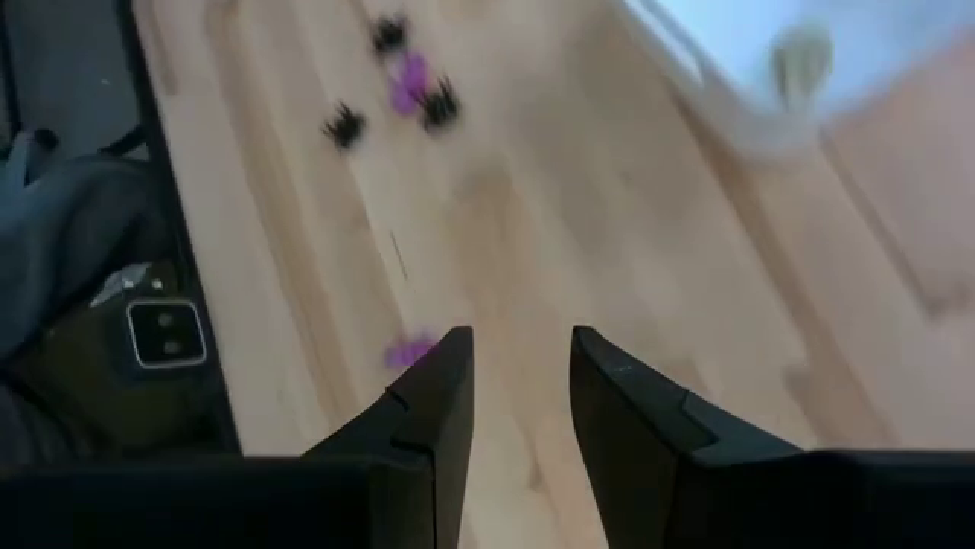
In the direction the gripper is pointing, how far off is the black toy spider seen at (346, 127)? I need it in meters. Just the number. 0.219
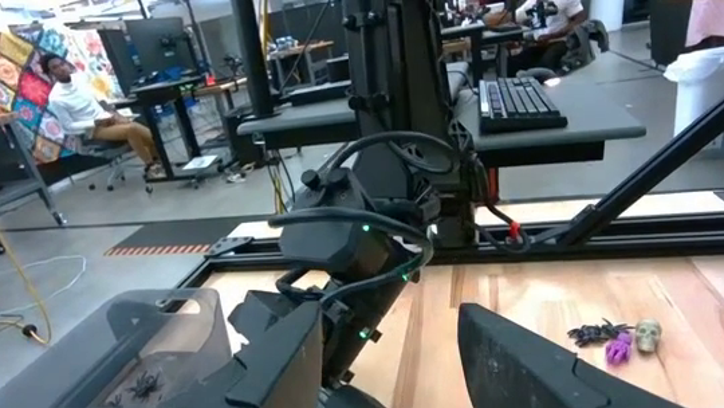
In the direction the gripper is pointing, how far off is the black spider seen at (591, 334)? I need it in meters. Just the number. 0.256
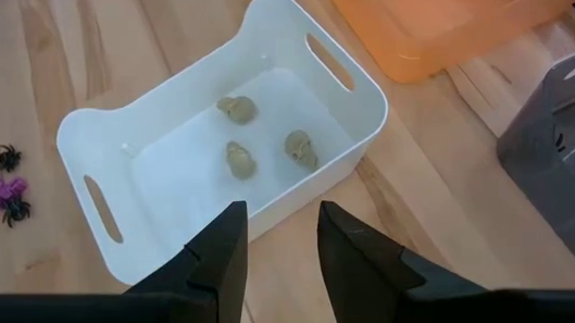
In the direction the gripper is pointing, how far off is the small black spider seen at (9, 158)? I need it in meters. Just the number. 0.221
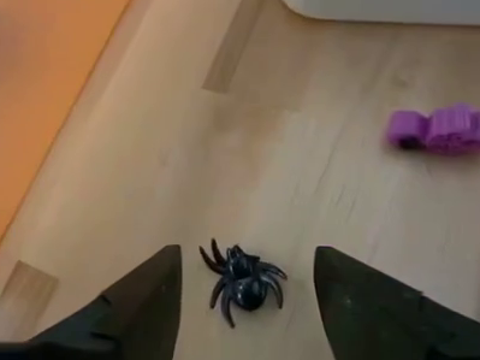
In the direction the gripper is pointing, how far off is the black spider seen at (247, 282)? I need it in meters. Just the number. 0.020
